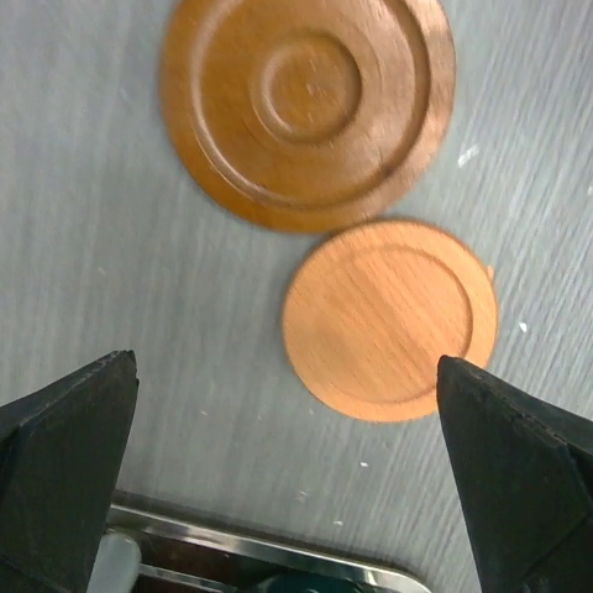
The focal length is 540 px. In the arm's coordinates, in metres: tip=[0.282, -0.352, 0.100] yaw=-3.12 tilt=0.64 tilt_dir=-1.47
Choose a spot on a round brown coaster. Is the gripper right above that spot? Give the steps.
Round brown coaster: pixel (307, 83)
Going straight down, the gripper lands at: (299, 300)
Offset right in the image: about 0.004 m
Offset up in the image: about 0.085 m
Image right, in the arm's axes = (cos(yaw), sin(yaw)) = (cos(-3.12), sin(-3.12)) = (-1.000, -0.022)
Image up, in the arm's axes = (-sin(yaw), cos(yaw)) = (0.022, -1.000)
Move = offset right * image right + offset up * image up = 0.004 * (-1.000, -0.022) + 0.085 * (0.022, -1.000) = (-0.002, -0.085) m
New position = tip + move = (0.282, -0.352) + (-0.002, -0.085) = (0.280, -0.437) m
Length of the move = sqrt((-0.002)^2 + (-0.085)^2) = 0.085 m
Lined up (within 0.02 m)? 0.085 >= 0.02, so no
